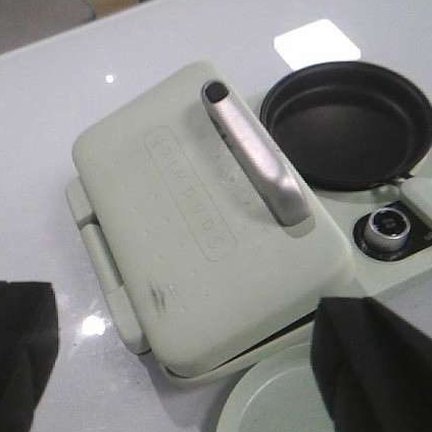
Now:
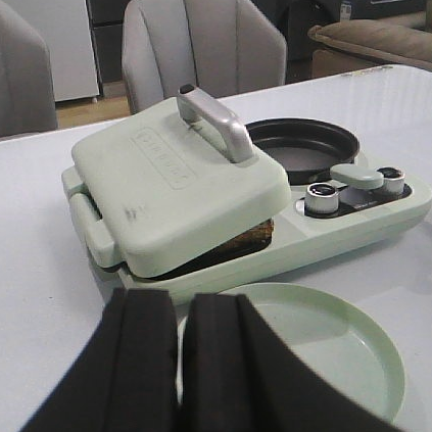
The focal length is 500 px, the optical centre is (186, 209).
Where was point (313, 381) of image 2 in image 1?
on the gripper
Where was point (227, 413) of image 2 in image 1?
on the gripper
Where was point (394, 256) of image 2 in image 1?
out of view
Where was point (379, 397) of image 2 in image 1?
out of view
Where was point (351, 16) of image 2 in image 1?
out of view
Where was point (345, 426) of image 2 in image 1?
on the gripper
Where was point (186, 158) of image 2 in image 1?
[219, 202]
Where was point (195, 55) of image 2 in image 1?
out of view
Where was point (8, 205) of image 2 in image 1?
[6, 183]
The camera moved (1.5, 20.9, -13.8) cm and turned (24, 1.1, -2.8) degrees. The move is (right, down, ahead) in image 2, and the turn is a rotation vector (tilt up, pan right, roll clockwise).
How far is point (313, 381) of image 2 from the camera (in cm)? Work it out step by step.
In image 1: it moves with the camera, so can't triangulate
Depth by eye ≈ 8.0 cm
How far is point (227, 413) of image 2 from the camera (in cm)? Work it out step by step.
In image 1: it moves with the camera, so can't triangulate
Depth by eye ≈ 8.0 cm
